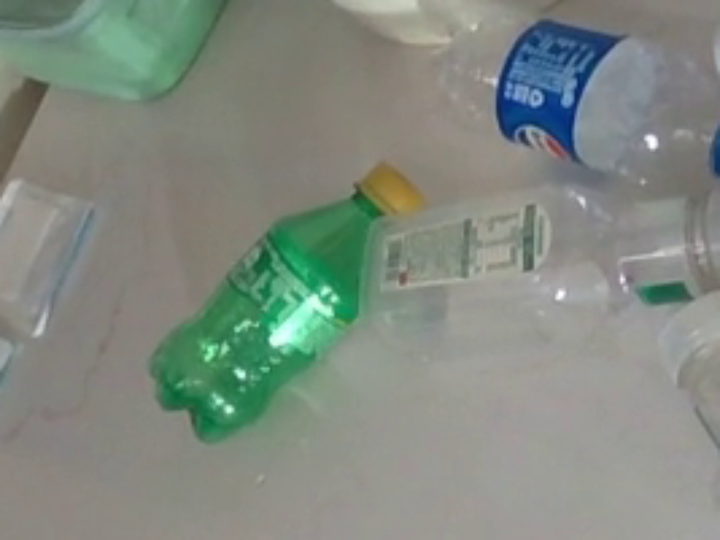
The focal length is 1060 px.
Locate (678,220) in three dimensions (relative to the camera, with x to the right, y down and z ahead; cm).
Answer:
(11.7, -1.9, 41.2)

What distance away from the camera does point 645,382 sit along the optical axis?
17.30 inches

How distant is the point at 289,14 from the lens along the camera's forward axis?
0.661m

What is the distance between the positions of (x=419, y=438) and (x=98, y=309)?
0.262 meters

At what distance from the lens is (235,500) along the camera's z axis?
21.03 inches

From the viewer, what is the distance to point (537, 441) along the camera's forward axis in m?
0.455

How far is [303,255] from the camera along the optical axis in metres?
0.500

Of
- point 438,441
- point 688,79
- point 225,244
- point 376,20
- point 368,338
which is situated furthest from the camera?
point 225,244

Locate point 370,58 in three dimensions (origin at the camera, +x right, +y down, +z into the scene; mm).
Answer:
(5, -120, 604)

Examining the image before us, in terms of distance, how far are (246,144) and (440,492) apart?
0.260 metres

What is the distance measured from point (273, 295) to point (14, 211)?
32.4 cm

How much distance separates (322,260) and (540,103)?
0.401 ft

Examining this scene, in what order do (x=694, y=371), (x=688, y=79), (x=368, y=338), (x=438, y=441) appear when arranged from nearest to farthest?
(x=694, y=371) < (x=688, y=79) < (x=438, y=441) < (x=368, y=338)

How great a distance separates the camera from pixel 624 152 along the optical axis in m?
0.447

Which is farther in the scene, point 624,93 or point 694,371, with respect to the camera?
point 624,93

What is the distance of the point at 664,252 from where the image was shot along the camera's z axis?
1.349 feet

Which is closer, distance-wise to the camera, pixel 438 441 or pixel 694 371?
pixel 694 371

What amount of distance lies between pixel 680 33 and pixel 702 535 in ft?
0.730

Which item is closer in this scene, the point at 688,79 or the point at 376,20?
the point at 688,79

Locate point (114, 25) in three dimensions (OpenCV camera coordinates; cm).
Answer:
(-15.4, -15.3, 65.0)

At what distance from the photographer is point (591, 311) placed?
430mm

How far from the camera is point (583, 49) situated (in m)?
0.452

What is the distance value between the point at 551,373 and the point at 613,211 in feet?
0.253
